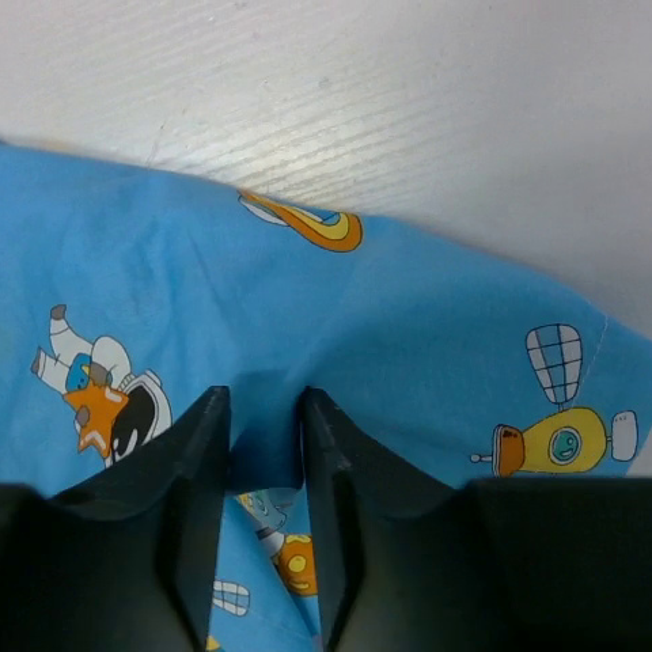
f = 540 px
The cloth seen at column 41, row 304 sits one hundred millimetres from the gripper's fingertips.
